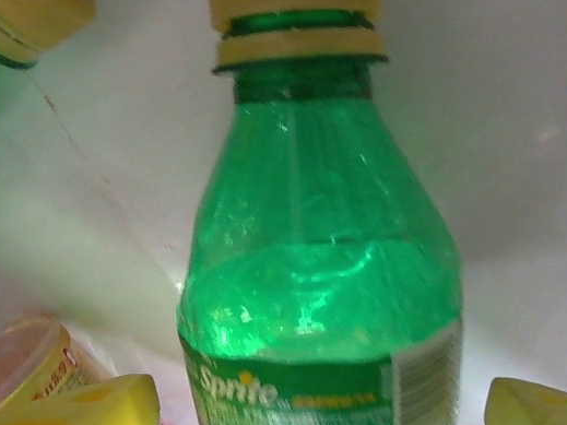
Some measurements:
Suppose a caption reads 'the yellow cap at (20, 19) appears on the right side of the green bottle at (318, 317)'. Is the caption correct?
no

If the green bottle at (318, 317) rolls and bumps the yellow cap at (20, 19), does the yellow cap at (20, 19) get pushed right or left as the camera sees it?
left

